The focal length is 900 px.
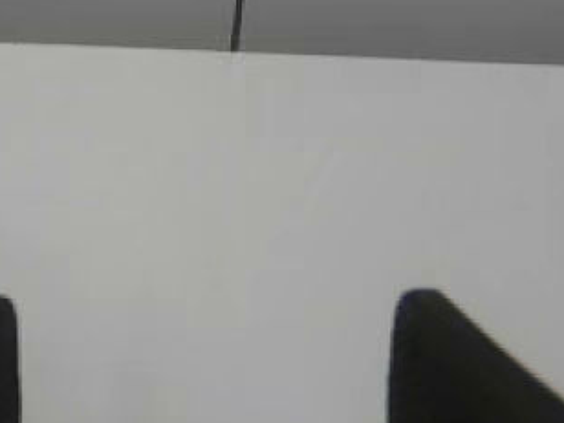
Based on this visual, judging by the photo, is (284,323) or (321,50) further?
(321,50)

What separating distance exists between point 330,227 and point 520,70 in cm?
23.0

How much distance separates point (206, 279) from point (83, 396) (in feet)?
0.290

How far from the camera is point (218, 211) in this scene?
487mm

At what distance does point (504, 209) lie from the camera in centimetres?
51.9

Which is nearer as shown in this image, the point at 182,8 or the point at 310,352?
the point at 310,352

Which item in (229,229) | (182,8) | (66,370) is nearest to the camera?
(66,370)

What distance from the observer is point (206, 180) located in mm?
505

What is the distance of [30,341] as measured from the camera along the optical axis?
0.406m

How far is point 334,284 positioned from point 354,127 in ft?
0.451

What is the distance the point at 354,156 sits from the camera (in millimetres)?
539

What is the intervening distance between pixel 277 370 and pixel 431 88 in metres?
0.265

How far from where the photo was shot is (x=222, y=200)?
495 millimetres

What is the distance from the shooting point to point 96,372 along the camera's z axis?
0.399 metres

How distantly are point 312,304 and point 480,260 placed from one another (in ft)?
0.321

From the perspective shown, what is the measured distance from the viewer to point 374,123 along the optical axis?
56.8cm

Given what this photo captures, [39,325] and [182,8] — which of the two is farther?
[182,8]

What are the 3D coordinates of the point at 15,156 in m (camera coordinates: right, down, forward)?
(-0.151, -0.030, 0.501)

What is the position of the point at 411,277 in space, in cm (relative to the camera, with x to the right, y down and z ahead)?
(6.4, 3.2, 46.9)

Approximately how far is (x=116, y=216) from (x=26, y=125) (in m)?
0.097

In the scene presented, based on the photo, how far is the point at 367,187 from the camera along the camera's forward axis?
1.702 feet

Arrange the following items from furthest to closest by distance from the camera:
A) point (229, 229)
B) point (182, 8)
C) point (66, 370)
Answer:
1. point (182, 8)
2. point (229, 229)
3. point (66, 370)

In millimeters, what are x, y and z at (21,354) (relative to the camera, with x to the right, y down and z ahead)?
(-115, 63, 400)
